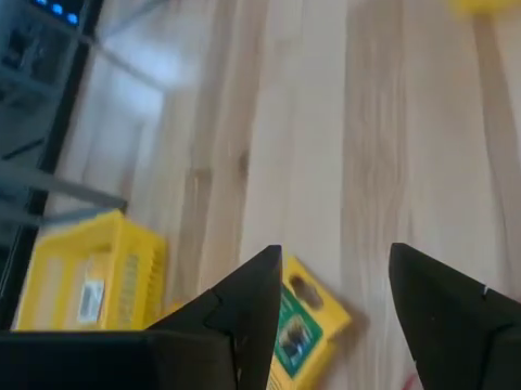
Prompt: Lateral offset direction of the basket near (x=96, y=274) relative to the TCP: left or right?
Options: right | left
Response: left

Prompt: Robot, is the yellow crayon box near (x=313, y=317) under 7cm from your finger tips?
Options: No | Yes
Response: No

Prompt: Would the hand remain short of the basket near (x=96, y=274) following a 10cm forward move along its axis?
Options: No | Yes
Response: Yes

